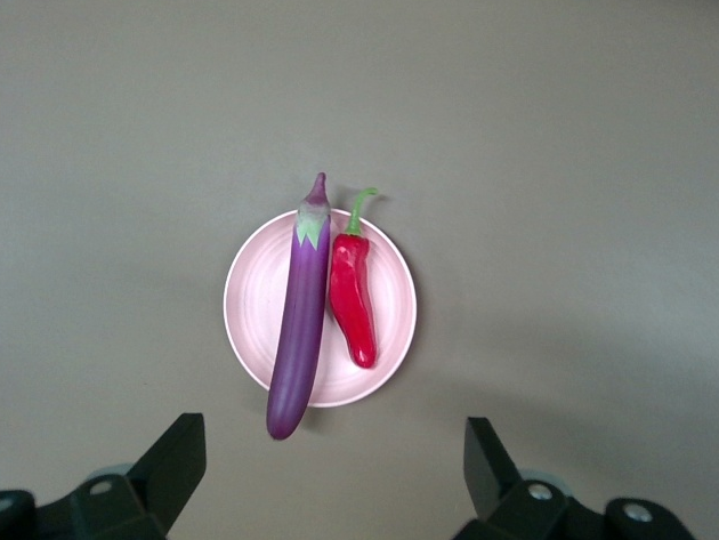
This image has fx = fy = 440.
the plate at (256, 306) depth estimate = 0.47 m
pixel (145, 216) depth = 0.50 m
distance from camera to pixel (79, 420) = 0.52 m
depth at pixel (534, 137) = 0.42 m
